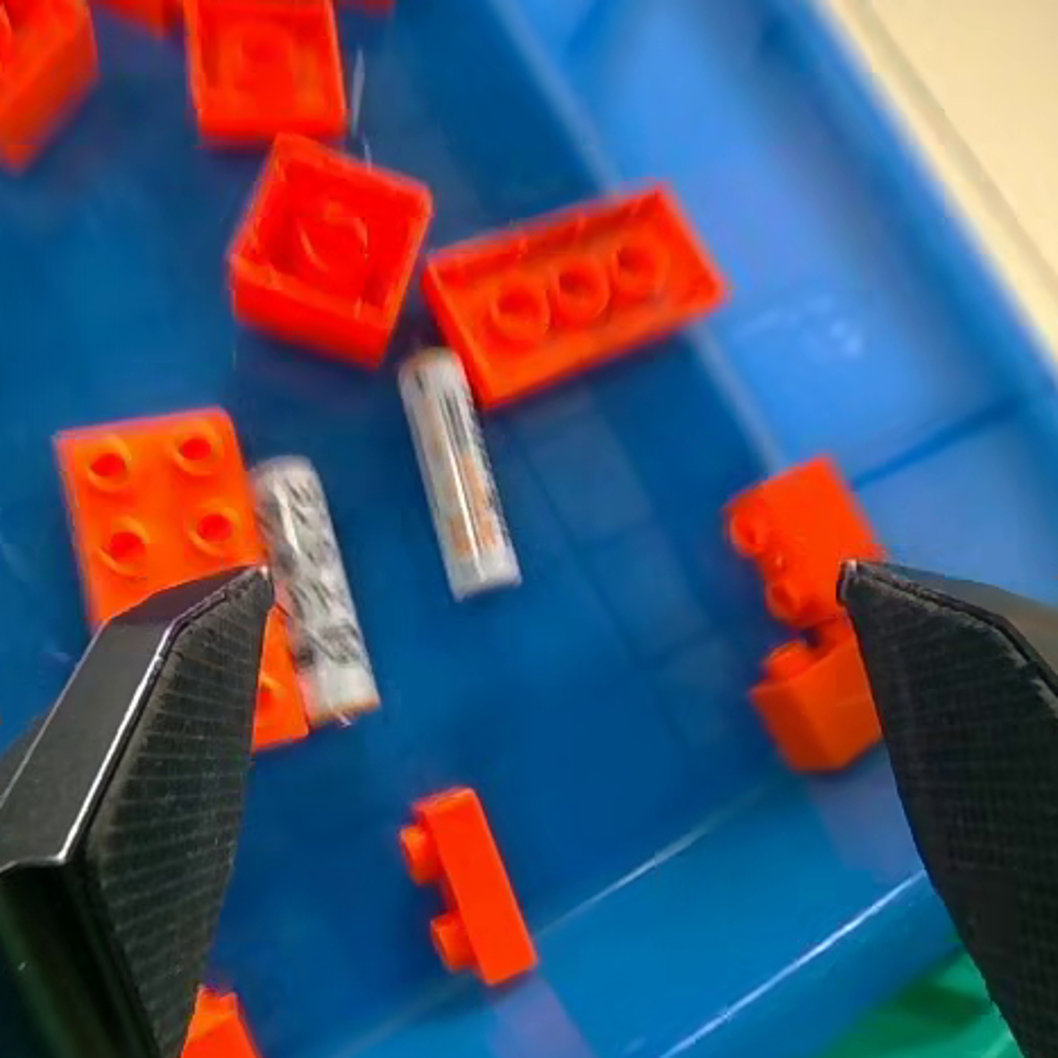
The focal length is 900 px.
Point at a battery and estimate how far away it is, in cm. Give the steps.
Location: (479, 556)
Endpoints: (426, 353), (487, 589)
Apparent span = sqrt((487 - 426)^2 + (589 - 353)^2) = 244 px
Actual span ≈ 4.7 cm
Distance = focal length * actual span / apparent span = 900 * 4.7 / 244 = 17.3 cm
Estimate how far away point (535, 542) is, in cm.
17.5
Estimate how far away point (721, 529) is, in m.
0.182
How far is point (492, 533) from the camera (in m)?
0.165
